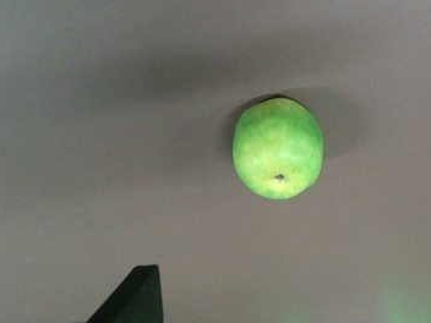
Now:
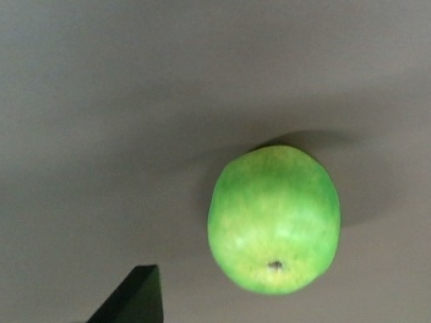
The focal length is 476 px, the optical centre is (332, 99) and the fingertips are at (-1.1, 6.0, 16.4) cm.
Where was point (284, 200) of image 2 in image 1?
[285, 132]
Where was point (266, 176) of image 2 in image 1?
[272, 118]
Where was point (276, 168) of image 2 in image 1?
[279, 112]
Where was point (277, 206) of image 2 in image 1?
[281, 137]
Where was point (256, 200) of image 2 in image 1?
[266, 133]
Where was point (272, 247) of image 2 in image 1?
[277, 163]
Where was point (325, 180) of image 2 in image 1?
[312, 121]
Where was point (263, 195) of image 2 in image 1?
[271, 130]
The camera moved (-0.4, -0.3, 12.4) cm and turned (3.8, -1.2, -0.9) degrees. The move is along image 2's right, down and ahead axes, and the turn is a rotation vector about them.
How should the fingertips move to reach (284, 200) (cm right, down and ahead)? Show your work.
Match in image 1: (285, 132)
Lens distortion: small
With the camera's turn undone = (285, 132) rotated by (-3.8, 1.2, 0.9) degrees = (294, 163)
Parallax in y = 163 - 200 = -37 px
Pixels from centre = 163 - 99 = 64 px
Depth = (focal length * move down - pixels from centre * move ahead) / parallax = (476 * (-0.3) - 64 * 12.4) / (-37) = (-142.8 - 793.6) / (-37) = -936.4 / (-37) = 25.3 cm
Right of the camera = (x - centre x) * depth / focal length = (284 - 332) * 25.3 / 476 = -2.6 cm
Down from the camera = (y - centre y) * depth / focal length = (200 - 99) * 25.3 / 476 = 5.4 cm
Offset = (right, down, depth) - fingertips = (-2.6, 5.4, 25.3) - (-1.1, 6.0, 16.4) = (-1.5, -0.6, 8.9) cm
Would closing now pinch that exact spot? no
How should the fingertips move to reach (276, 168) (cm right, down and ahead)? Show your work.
Match in image 1: (279, 112)
Lens distortion: small
With the camera's turn undone = (279, 112) rotated by (-3.8, 1.2, 0.9) degrees = (288, 143)
Parallax in y = 143 - 168 = -25 px
Pixels from centre = 143 - 99 = 44 px
Depth = (focal length * move down - pixels from centre * move ahead) / parallax = (476 * (-0.3) - 44 * 12.4) / (-25) = (-142.8 - 545.6) / (-25) = -688.4 / (-25) = 27.5 cm
Right of the camera = (x - centre x) * depth / focal length = (276 - 332) * 27.5 / 476 = -3.2 cm
Down from the camera = (y - centre y) * depth / focal length = (168 - 99) * 27.5 / 476 = 4.0 cm
Offset = (right, down, depth) - fingertips = (-3.2, 4.0, 27.5) - (-1.1, 6.0, 16.4) = (-2.1, -2.0, 11.1) cm
Would closing now pinch that exact spot? no
